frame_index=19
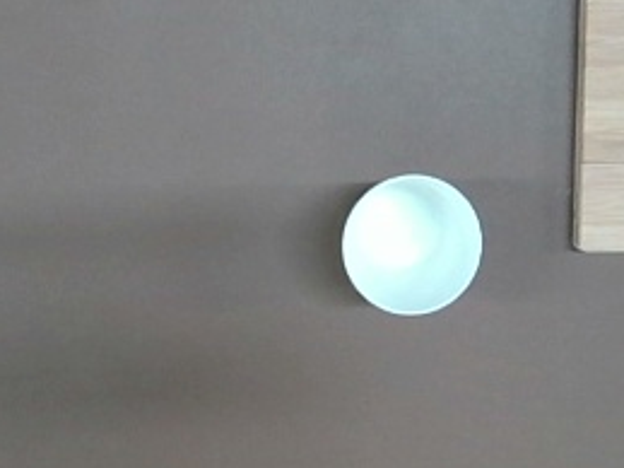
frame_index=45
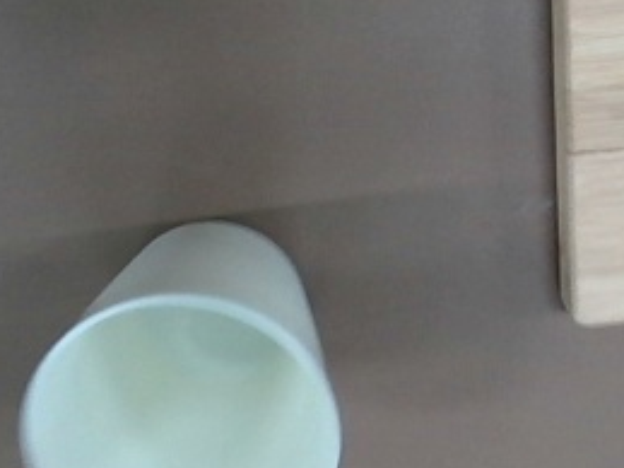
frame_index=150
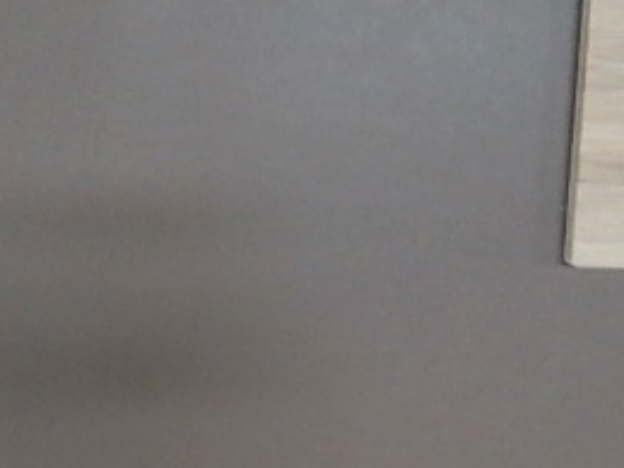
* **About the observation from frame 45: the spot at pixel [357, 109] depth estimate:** 27.5 centimeters.
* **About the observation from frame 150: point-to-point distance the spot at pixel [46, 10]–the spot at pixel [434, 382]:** 34.4 centimeters.
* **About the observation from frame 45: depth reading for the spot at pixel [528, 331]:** 30.0 centimeters.
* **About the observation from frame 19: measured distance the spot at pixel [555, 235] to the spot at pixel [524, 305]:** 4.8 centimeters.
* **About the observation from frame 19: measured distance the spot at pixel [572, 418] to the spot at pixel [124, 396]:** 29.2 centimeters.
